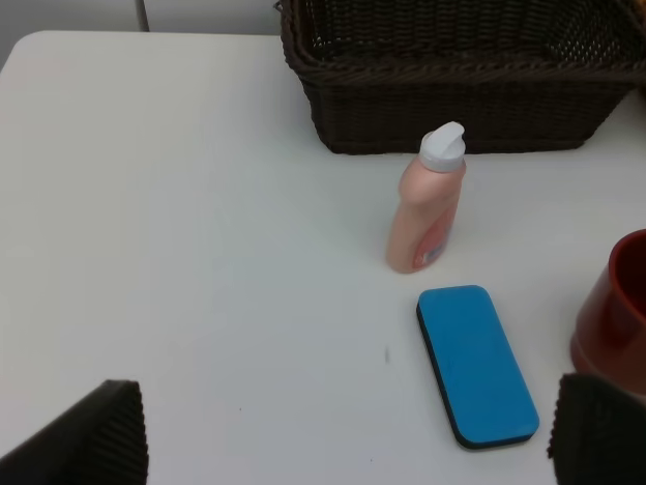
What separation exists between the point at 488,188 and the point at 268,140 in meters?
0.199

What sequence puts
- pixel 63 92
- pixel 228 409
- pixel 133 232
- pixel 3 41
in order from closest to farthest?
pixel 228 409, pixel 133 232, pixel 63 92, pixel 3 41

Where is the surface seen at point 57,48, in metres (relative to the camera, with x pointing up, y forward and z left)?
(0.193, 0.635, 0.264)

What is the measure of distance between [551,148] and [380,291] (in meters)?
0.234

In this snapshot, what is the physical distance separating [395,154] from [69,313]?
0.300 metres

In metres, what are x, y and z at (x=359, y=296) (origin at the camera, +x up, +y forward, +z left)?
(-0.040, 0.462, -0.027)

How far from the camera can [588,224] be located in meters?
0.524

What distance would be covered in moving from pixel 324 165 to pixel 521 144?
178mm

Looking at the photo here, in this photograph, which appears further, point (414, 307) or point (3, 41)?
point (3, 41)

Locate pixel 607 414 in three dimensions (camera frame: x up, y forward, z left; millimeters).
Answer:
(-28, 102, -46)

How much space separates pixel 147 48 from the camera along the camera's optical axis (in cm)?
64.6

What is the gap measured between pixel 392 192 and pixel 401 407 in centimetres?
19.7

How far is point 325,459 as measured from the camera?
1.261 feet

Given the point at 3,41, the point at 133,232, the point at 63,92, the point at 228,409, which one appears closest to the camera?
the point at 228,409

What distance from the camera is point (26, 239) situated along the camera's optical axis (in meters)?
0.474

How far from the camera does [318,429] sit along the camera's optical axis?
1.298ft

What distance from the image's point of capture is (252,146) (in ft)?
1.839

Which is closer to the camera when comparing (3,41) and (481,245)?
(481,245)

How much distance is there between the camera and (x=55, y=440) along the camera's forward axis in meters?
0.095

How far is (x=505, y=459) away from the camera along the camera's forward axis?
0.392 metres

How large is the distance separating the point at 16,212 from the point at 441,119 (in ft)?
1.141

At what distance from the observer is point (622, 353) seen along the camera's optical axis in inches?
14.84

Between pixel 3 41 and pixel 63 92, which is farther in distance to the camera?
pixel 3 41
